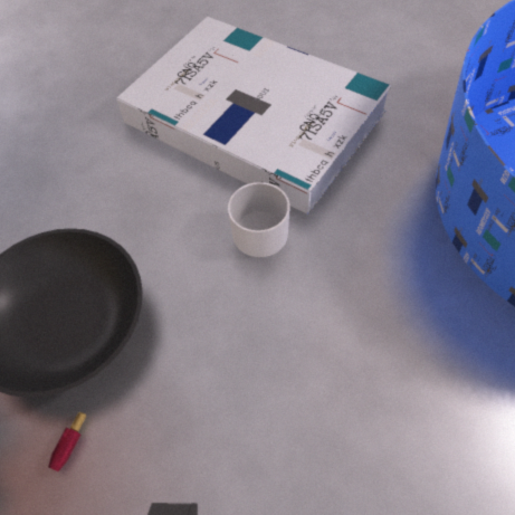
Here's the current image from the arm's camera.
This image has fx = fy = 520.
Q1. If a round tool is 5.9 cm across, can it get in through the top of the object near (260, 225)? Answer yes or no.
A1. No.

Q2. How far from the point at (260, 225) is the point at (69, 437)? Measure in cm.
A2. 18.8

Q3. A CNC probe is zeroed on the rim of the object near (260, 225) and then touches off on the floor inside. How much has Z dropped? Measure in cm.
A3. 3.1

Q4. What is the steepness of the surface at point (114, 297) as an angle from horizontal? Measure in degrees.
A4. 32

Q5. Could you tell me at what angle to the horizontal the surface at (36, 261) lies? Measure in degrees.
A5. 48

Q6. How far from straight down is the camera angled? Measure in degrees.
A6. 31

